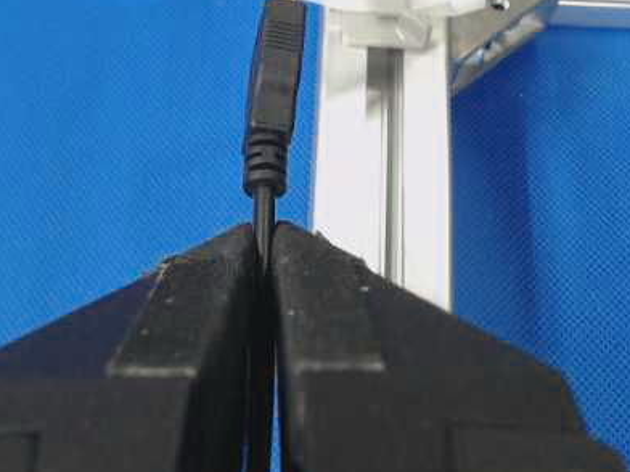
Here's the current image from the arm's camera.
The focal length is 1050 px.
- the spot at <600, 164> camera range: 25.6 cm
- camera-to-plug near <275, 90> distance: 16.6 cm
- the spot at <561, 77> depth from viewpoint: 26.6 cm
